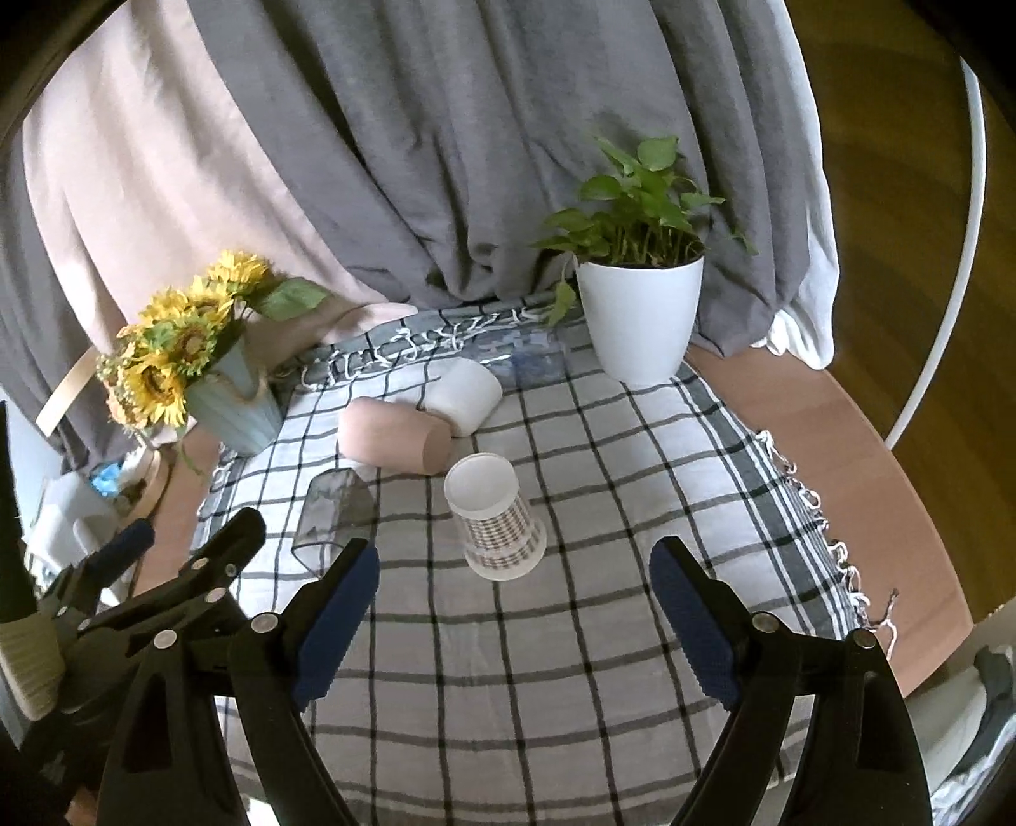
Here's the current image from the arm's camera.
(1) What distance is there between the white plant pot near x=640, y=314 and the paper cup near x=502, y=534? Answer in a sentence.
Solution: I'd say 24.1 cm.
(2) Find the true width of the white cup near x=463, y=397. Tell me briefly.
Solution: Roughly 6.3 cm.
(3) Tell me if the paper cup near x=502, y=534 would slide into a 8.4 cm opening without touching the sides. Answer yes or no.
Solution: yes
